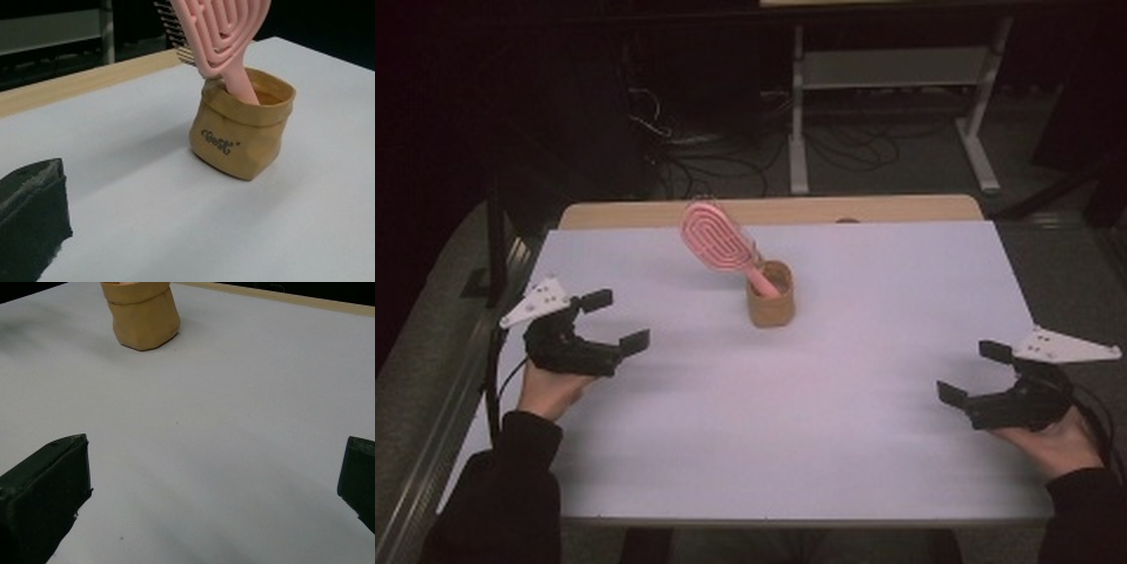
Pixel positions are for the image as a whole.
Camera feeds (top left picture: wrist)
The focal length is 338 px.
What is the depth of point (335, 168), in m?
0.335
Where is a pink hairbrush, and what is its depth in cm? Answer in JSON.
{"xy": [214, 9], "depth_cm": 20.0}
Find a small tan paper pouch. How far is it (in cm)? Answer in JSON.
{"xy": [242, 127], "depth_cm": 27.1}
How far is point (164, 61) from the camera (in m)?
0.564
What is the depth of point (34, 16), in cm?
154.1
